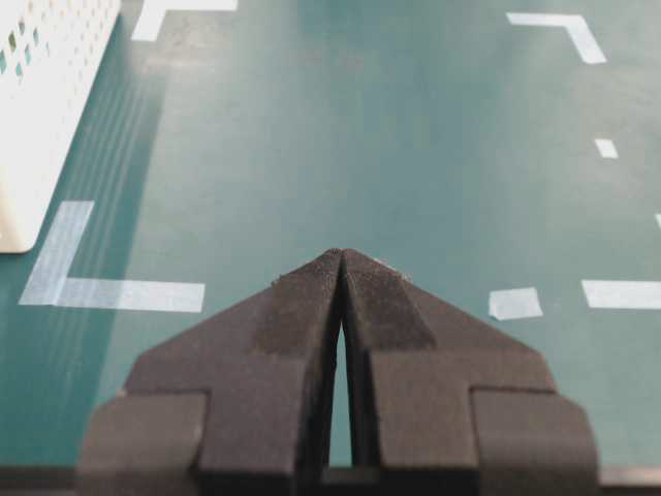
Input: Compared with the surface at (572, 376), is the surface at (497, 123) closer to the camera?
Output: No.
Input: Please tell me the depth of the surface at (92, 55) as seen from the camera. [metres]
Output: 0.441m.
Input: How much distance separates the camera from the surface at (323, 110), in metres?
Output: 0.441m.
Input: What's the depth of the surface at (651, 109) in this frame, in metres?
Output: 0.462m.
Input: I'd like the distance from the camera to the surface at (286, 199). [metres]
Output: 0.379m.
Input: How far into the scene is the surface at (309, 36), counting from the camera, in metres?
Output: 0.503m.
